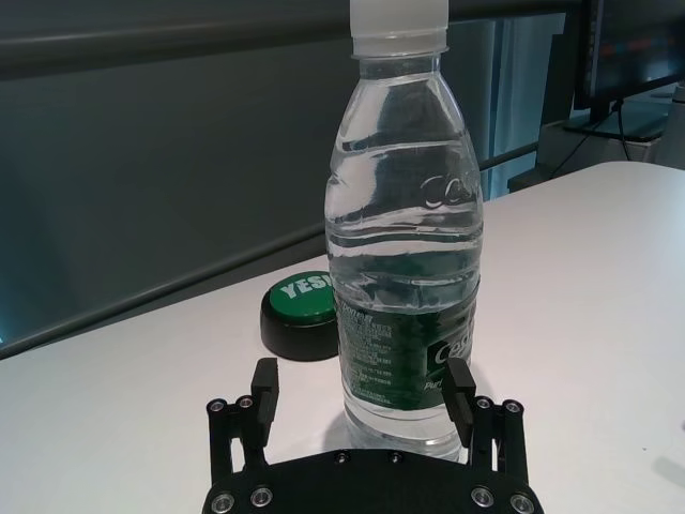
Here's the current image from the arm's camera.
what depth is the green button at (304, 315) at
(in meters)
0.29 meters.
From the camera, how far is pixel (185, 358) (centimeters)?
32 centimeters.
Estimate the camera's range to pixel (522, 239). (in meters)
0.43 meters.
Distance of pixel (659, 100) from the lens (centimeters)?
97 centimeters.
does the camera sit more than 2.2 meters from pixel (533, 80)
No.
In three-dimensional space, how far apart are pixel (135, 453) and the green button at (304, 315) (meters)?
0.13 meters.
